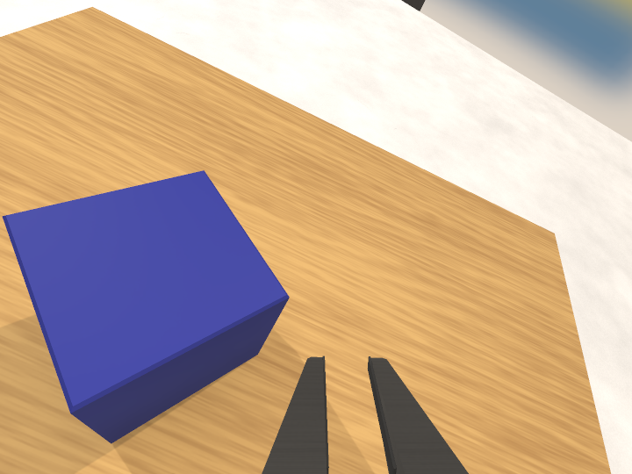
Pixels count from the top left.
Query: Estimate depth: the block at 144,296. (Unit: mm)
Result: 86mm
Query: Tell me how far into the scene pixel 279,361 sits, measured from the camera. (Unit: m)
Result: 0.142m
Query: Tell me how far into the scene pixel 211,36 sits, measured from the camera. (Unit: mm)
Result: 287mm
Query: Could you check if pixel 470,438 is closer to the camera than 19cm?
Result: Yes
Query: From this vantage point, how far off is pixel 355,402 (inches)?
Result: 5.6in
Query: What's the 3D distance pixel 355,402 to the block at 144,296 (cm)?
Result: 9.9cm
